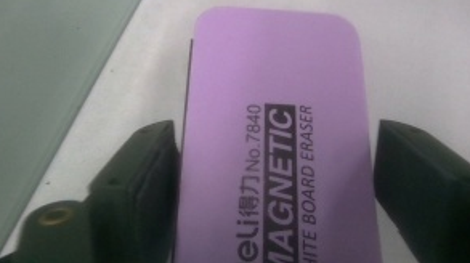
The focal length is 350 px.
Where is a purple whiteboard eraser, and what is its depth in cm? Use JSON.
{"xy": [278, 255], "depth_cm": 7.3}
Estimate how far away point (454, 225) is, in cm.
6.7
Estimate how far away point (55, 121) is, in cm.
11.1
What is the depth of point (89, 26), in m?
0.117
